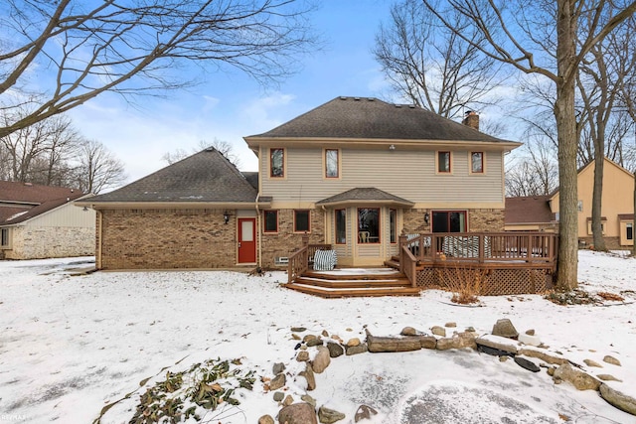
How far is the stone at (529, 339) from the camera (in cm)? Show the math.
Endpoints: (517, 338), (540, 342)
Real size ~ 35.4 cm
Size in the image = sqrt((540 - 517)**2 + (342 - 338)**2) = 23 px
Focal length ~ 280 px
Depth = focal length * real size / size in the image = 280 * 35.4 / 23 = 431.0 cm
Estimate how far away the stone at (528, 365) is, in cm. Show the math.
Endpoints: (513, 358), (540, 370)
Real size ~ 39.7 cm
Size in the image = sqrt((540 - 513)**2 + (370 - 358)**2) = 30 px
Depth = focal length * real size / size in the image = 280 * 39.7 / 30 = 370.5 cm
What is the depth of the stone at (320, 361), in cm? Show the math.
Endpoints: (327, 348), (314, 372)
Real size ~ 37.1 cm
Size in the image = sqrt((327 - 314)**2 + (372 - 348)**2) = 27 px
Depth = focal length * real size / size in the image = 280 * 37.1 / 27 = 384.7 cm
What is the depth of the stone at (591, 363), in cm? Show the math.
Endpoints: (583, 361), (602, 367)
Real size ~ 26.5 cm
Size in the image = sqrt((602 - 583)**2 + (367 - 361)**2) = 20 px
Depth = focal length * real size / size in the image = 280 * 26.5 / 20 = 371.0 cm
